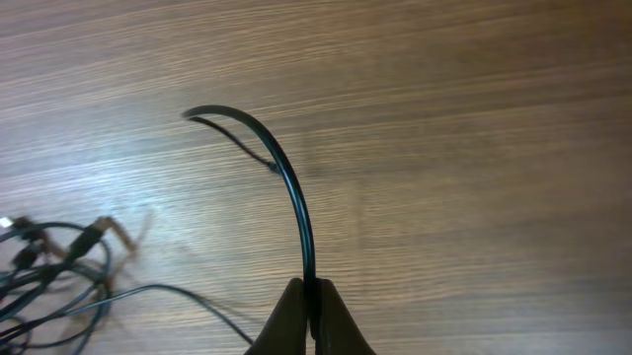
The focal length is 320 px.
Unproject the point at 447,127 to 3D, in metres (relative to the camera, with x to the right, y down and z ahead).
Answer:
(0.108, -0.039, 0.256)

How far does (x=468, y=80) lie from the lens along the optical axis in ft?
0.840

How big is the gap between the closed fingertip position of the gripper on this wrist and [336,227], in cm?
16.7

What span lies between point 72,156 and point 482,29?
1.224ft

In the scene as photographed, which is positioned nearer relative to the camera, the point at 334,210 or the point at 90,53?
the point at 334,210

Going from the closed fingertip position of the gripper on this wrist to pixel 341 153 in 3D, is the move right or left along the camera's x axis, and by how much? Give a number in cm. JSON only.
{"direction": "right", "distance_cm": 2.4}

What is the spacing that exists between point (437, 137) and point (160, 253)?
25.3cm

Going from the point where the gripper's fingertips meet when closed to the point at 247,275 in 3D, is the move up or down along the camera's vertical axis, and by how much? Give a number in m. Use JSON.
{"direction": "down", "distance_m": 0.047}

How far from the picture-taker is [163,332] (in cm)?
27.2

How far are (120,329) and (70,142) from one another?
0.574 feet

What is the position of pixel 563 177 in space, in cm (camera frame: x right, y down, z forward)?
(19.3, 0.1, 24.4)

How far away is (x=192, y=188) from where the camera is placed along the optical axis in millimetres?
276

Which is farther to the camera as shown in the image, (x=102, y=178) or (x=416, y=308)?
(x=102, y=178)

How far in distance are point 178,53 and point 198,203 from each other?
136 mm

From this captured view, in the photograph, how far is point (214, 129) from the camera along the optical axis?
277 millimetres

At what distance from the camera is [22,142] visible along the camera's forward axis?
29.7 centimetres

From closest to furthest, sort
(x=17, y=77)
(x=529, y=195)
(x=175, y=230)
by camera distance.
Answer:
(x=529, y=195)
(x=175, y=230)
(x=17, y=77)

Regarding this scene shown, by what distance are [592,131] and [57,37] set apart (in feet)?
1.540

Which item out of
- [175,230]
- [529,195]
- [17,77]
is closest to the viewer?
[529,195]

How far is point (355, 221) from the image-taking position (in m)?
0.259

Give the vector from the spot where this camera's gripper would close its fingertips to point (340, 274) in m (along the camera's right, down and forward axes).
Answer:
(0.022, 0.044, 0.163)

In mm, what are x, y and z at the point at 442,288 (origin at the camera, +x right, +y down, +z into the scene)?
(102, 87, 249)

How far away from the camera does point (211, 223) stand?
0.273 meters

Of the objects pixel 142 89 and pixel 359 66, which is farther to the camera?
pixel 142 89

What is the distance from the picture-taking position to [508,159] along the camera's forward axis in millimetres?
249

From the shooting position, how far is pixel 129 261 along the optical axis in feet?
0.915

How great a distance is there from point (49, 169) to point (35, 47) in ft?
0.386
